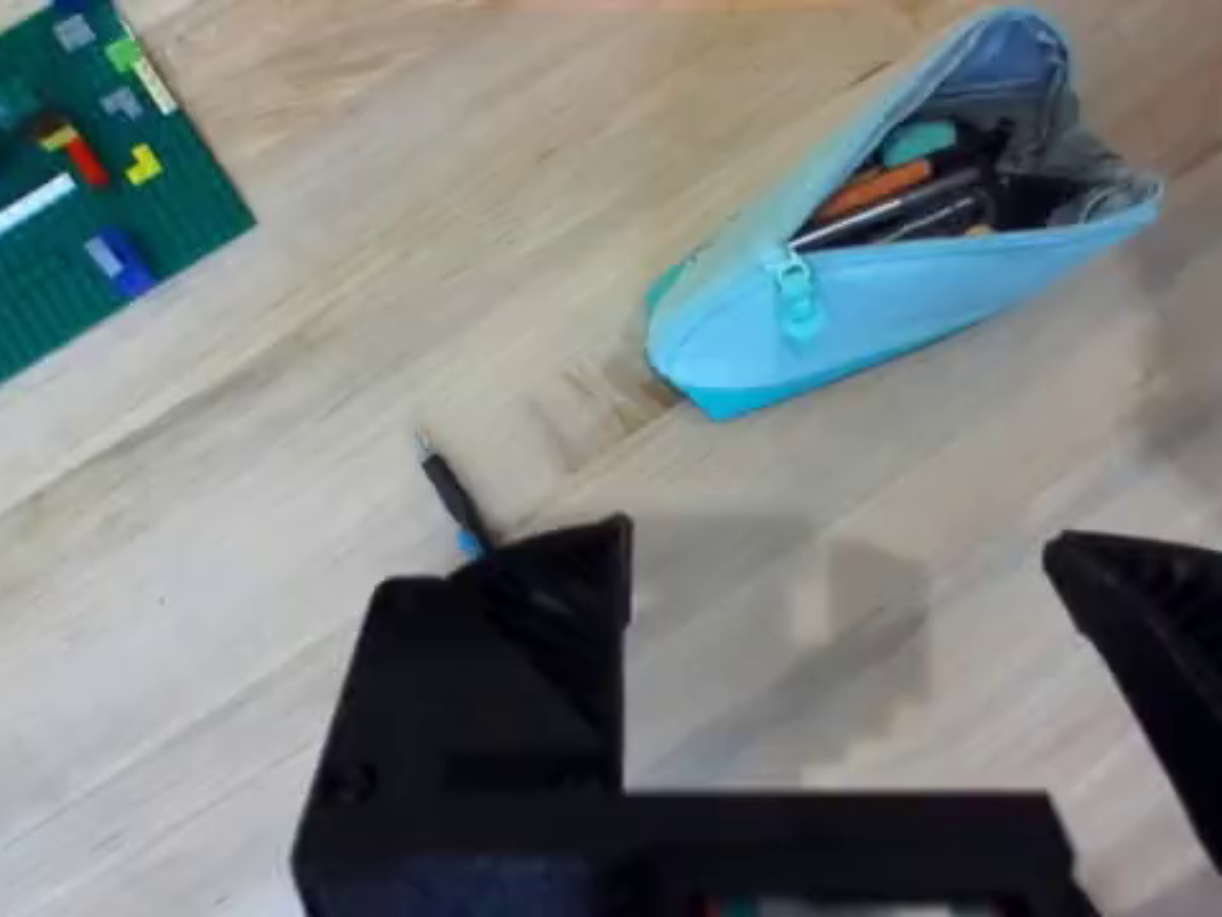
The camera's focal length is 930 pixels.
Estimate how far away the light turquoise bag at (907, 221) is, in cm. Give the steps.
Physical size ≈ 22.9 cm
Opposite edges: (670, 380), (1078, 108)
Size in pixels = √((1078 - 670)² + (380 - 108)²) = 490 px
Distance = focal length · physical size / size in pixels = 930 · 22.9 / 490 = 43.5 cm
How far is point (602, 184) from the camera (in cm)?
47.9
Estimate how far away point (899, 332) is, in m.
0.42
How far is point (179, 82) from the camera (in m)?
0.48
